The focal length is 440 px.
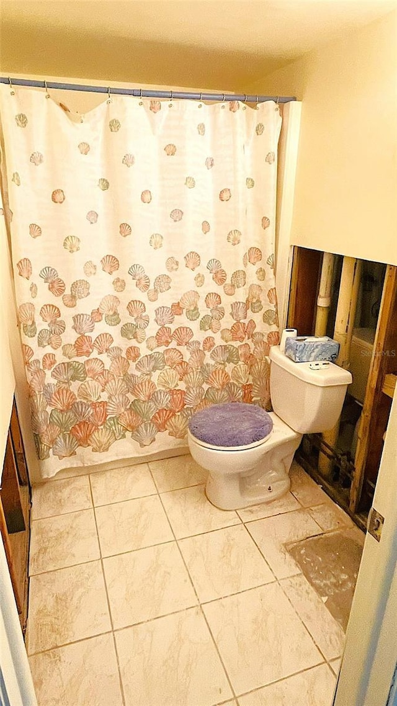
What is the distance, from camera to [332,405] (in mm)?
2043

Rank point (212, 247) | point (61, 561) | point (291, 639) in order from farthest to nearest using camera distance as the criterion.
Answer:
1. point (212, 247)
2. point (61, 561)
3. point (291, 639)

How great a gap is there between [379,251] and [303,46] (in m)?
0.94

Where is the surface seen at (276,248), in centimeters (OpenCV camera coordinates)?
(41, -55, 234)

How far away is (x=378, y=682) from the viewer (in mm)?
784

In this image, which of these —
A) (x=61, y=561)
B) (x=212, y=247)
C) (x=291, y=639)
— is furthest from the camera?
(x=212, y=247)

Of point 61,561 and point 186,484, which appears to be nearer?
point 61,561

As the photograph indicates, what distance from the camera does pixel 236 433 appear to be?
2014 mm

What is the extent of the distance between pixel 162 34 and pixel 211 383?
5.18 ft

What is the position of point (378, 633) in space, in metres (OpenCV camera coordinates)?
(0.31, 0.49, 0.77)

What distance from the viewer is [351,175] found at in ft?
5.94

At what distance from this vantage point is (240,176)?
2.13 metres

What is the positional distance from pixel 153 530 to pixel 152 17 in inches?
80.0

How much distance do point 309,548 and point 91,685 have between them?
0.99m

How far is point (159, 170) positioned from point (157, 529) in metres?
1.65

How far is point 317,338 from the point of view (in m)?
2.14

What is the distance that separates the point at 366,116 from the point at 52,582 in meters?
2.20

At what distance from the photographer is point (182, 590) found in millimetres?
1747

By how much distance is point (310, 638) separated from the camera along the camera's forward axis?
5.14 ft

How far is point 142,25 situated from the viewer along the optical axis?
1.58 metres

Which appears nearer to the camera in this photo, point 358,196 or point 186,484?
point 358,196

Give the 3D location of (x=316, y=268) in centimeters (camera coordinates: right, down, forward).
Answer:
(62, -45, 234)

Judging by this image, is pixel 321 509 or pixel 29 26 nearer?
pixel 29 26
